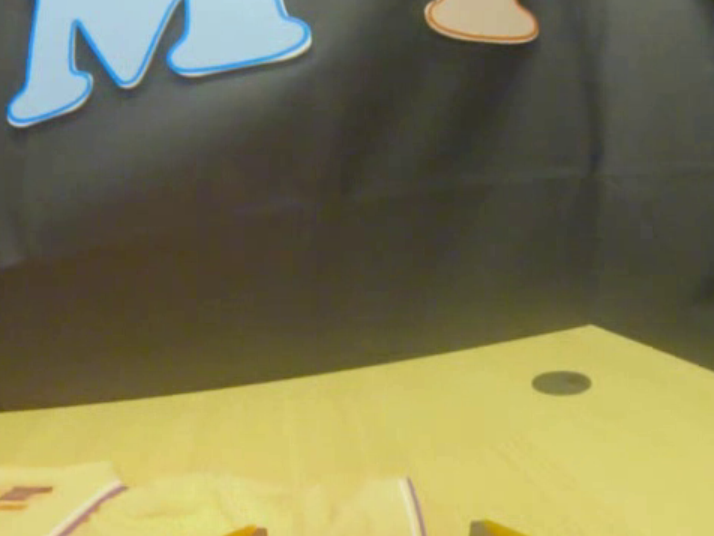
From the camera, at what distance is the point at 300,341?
20.65 inches

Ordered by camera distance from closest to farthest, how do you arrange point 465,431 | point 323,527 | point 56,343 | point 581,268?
1. point 323,527
2. point 465,431
3. point 56,343
4. point 581,268

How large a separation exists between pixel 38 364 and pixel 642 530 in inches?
24.35

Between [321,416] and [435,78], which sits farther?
[435,78]

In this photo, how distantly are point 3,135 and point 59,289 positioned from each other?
0.769 ft

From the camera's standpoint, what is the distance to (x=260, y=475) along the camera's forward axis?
30.7 centimetres

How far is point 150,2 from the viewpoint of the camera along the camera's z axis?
1.464 feet

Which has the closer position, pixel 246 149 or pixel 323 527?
pixel 323 527

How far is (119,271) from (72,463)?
240 mm

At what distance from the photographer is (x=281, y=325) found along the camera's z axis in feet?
1.70

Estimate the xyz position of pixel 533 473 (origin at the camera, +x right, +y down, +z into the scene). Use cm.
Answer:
(11.6, 15.0, 27.0)

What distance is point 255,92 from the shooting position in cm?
47.8

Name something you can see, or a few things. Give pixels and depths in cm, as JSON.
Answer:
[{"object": "wooden table", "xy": [695, 476], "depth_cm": 22.1}]

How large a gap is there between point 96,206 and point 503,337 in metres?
0.51

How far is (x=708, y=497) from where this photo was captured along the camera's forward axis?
197 mm

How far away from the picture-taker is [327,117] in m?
0.49

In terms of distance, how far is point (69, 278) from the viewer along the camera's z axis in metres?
0.47

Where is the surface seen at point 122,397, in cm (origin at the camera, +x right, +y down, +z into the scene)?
(-28.1, 16.6, 49.9)
